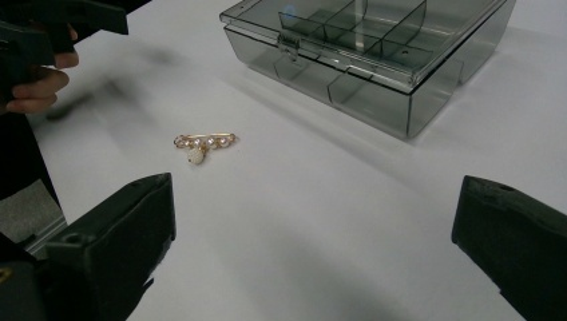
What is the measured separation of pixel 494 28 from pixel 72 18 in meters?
0.35

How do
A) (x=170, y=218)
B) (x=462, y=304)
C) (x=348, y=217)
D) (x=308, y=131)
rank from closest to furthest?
(x=170, y=218)
(x=462, y=304)
(x=348, y=217)
(x=308, y=131)

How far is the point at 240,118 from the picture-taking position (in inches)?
9.68

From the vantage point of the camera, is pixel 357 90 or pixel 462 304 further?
pixel 357 90

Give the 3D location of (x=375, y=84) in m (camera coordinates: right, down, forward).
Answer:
(0.054, -0.044, 0.169)

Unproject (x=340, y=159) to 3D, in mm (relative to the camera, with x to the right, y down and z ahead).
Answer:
(38, 0, 192)

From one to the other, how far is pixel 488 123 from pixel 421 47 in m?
0.08

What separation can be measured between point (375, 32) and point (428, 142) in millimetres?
125

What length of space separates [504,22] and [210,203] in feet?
0.76

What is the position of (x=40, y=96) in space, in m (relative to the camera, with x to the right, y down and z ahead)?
(-0.242, -0.063, 0.288)

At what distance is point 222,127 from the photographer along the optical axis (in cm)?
24.4

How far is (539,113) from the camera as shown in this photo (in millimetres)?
173

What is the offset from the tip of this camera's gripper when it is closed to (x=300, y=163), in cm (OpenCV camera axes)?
(0.3, -0.4, 8.7)

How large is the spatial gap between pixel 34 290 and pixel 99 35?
1.776 ft

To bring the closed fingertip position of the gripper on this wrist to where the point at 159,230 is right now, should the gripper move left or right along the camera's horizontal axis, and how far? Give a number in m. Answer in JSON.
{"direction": "left", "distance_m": 0.040}

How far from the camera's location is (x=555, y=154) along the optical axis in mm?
156

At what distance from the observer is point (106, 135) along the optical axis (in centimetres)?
28.7

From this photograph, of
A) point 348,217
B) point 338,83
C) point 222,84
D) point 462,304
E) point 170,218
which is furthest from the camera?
point 222,84

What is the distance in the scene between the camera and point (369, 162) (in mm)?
184

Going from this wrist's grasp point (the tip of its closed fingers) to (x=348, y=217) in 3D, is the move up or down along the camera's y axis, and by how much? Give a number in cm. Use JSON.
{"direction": "down", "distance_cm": 2.6}

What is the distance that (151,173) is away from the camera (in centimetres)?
23.5

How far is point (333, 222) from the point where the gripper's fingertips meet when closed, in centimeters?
6.5

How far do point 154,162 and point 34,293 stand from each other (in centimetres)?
20.6

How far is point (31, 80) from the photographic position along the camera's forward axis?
0.28 meters

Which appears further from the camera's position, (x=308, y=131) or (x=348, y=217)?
(x=308, y=131)

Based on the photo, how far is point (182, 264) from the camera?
0.582 ft

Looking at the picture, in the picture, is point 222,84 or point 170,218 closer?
point 170,218
